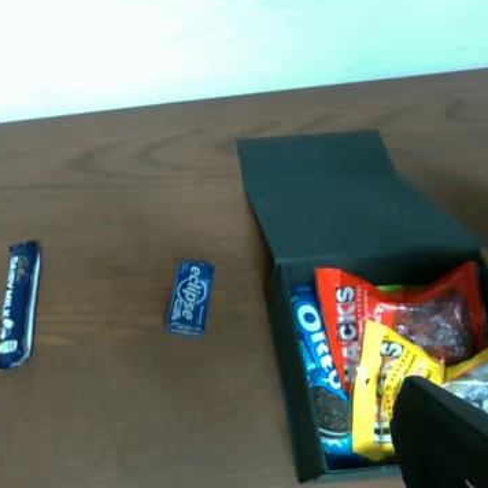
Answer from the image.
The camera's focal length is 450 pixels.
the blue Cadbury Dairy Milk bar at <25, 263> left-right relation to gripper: left
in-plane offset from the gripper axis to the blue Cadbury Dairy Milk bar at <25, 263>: 17.7 centimeters left and 16.6 centimeters down
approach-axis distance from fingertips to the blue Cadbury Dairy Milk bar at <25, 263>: 35.8 centimeters
